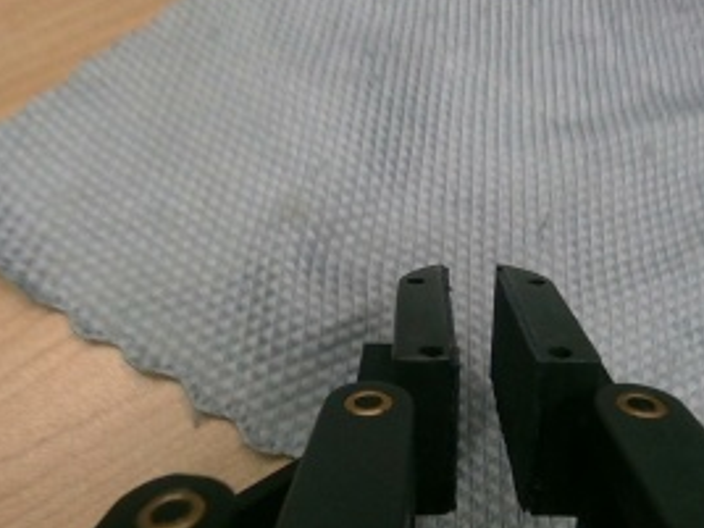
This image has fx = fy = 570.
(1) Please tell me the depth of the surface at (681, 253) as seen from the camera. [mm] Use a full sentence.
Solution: The distance from the camera to the surface at (681, 253) is 150 mm.
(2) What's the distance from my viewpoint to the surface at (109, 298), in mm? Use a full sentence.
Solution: The distance between the lens and the surface at (109, 298) is 144 mm.
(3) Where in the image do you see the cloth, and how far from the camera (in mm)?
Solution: (594, 177), 161 mm
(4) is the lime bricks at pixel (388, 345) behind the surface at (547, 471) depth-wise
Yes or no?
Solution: The camera can't see the lime bricks from here.
